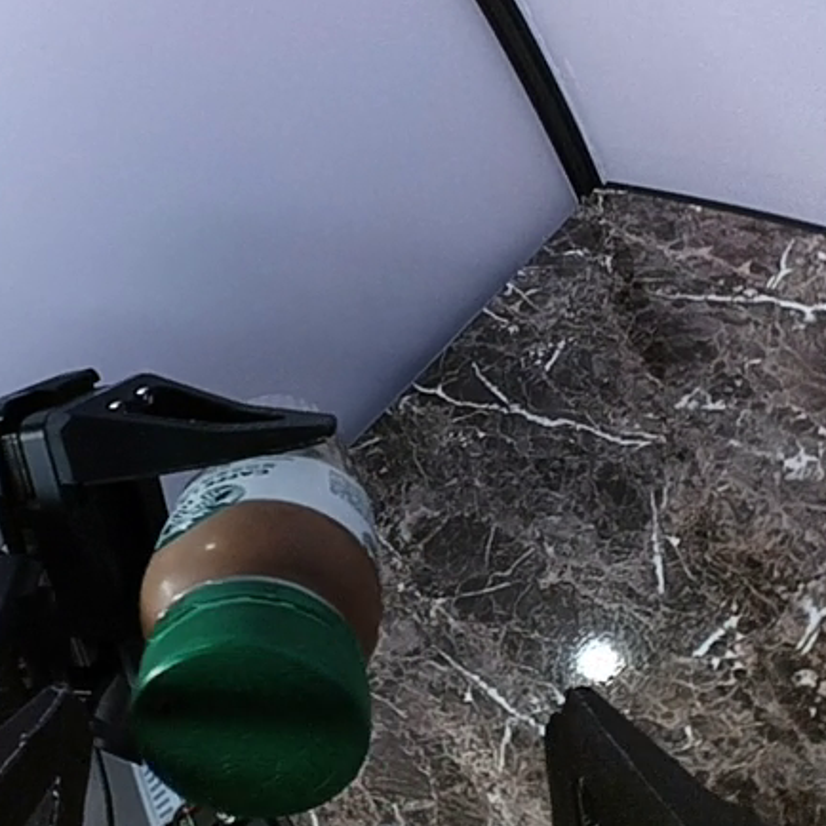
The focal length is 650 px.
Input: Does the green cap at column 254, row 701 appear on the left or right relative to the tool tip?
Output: left
